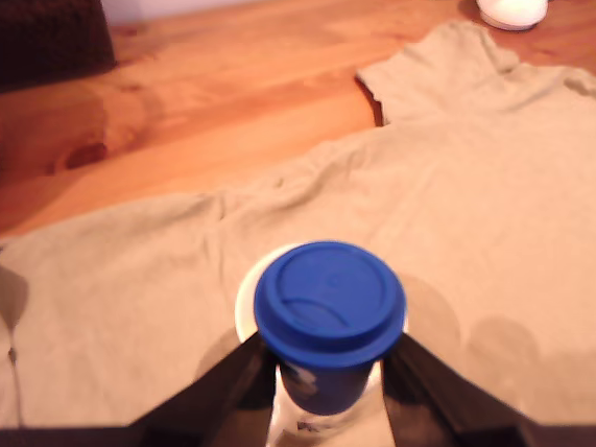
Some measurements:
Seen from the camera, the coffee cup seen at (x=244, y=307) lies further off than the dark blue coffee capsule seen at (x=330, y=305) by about 122 millimeters.
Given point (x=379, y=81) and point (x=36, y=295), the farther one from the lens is point (x=379, y=81).
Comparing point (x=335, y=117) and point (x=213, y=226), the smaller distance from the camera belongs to point (x=213, y=226).
